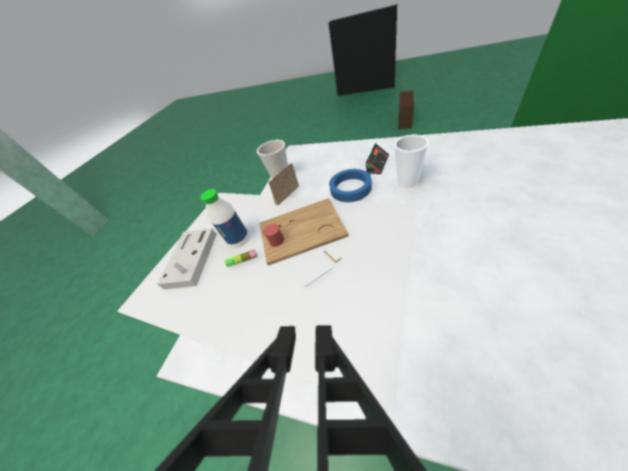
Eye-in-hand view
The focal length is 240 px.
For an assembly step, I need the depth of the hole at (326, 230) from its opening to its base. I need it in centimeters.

0.4

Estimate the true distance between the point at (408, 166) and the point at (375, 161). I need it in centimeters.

12.7

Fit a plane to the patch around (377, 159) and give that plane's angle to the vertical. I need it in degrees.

49

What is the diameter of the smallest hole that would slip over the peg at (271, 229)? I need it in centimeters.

3.3

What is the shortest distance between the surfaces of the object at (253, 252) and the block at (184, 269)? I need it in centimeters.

5.7

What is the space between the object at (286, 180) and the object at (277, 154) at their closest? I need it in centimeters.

4.1

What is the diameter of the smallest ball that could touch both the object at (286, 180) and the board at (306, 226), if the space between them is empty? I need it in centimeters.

4.9

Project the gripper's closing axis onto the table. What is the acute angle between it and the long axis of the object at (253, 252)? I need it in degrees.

15

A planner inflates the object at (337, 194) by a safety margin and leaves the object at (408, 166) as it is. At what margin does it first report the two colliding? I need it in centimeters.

5.7

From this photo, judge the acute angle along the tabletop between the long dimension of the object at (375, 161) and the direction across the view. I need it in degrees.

66

